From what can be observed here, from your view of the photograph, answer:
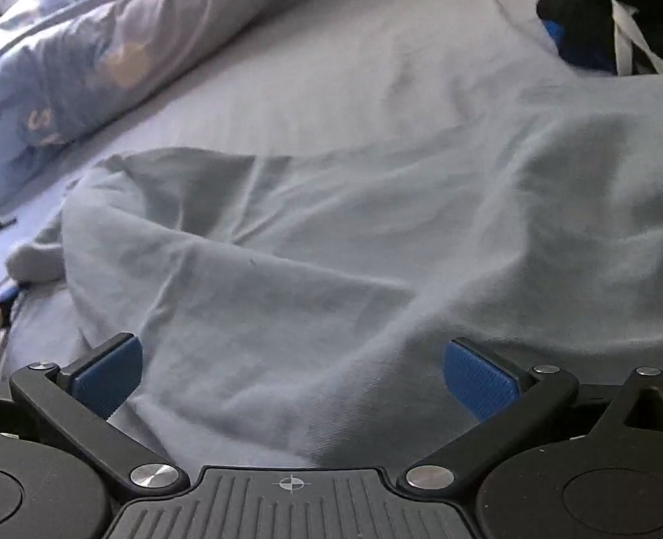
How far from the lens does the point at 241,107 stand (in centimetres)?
50.9

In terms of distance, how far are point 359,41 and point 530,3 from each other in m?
0.202

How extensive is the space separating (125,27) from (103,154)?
21.7cm

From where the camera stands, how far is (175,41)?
64.6 cm

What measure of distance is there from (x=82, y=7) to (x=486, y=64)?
2.452 feet

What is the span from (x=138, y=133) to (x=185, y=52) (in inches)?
6.24

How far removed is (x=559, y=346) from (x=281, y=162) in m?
0.283

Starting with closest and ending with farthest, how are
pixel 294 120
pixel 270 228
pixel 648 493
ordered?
pixel 648 493, pixel 270 228, pixel 294 120

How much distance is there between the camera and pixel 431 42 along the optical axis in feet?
1.388

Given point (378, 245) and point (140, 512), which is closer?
point (140, 512)

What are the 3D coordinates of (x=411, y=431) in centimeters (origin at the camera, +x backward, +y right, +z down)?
(-19.0, 3.4, 6.9)

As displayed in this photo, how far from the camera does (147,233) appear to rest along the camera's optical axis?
343 millimetres

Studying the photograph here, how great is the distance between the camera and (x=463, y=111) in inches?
13.23

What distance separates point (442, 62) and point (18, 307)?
21.25 inches

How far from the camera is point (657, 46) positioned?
0.218 metres

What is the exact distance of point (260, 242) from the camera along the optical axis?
0.344m

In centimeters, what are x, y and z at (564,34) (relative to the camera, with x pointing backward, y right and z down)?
(-28.3, 17.4, -16.5)

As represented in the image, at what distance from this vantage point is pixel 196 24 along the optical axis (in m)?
0.637

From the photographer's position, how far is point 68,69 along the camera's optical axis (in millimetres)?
662

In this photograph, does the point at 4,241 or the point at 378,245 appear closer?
the point at 378,245

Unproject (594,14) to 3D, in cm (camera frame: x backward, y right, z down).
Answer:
(-24.8, 18.3, -16.6)

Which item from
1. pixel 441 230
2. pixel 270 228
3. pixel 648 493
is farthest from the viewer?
pixel 270 228

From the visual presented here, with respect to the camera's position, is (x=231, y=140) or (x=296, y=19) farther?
(x=296, y=19)
